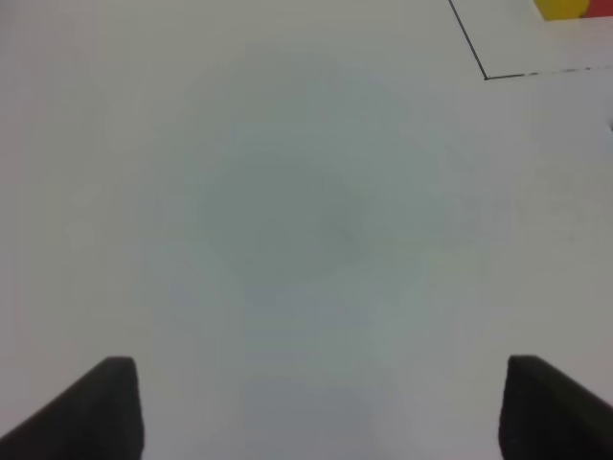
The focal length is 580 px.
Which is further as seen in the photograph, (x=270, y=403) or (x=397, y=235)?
(x=397, y=235)

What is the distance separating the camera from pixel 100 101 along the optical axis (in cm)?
51.0

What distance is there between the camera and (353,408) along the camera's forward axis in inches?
13.48

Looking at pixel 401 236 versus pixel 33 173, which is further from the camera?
pixel 33 173

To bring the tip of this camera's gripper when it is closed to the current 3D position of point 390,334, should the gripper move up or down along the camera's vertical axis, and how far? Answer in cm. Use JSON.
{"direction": "down", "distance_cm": 3.5}

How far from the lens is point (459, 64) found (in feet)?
1.76

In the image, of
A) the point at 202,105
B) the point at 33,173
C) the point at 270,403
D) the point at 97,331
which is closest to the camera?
the point at 270,403

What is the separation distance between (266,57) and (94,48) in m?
0.16

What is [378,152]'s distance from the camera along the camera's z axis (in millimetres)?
471

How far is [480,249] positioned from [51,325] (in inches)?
11.51

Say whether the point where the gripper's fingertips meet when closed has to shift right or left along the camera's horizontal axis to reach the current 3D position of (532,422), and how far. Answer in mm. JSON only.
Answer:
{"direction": "right", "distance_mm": 38}

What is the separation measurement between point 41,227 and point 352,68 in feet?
0.97

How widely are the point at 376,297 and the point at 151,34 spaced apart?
0.36 meters

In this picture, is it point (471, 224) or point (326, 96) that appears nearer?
point (471, 224)

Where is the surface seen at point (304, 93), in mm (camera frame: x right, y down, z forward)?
(-7, -124, 515)

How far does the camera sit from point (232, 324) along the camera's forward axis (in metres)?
0.38

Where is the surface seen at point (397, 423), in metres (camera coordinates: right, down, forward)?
(0.049, 0.109, 0.338)

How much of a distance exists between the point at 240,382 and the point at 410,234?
0.527 feet

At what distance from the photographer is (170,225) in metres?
0.43

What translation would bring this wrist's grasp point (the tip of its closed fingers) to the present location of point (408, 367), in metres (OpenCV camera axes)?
(0.056, 0.052, 0.234)

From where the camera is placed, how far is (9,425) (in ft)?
1.10

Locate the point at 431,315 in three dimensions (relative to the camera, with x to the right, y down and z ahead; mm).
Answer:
(78, 54, 380)

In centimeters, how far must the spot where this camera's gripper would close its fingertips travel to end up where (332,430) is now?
22.7

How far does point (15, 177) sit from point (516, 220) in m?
0.38

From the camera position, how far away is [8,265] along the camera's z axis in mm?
405

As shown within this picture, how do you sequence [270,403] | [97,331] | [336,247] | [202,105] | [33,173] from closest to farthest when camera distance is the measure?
[270,403] → [97,331] → [336,247] → [33,173] → [202,105]

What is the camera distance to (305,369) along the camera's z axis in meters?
0.36
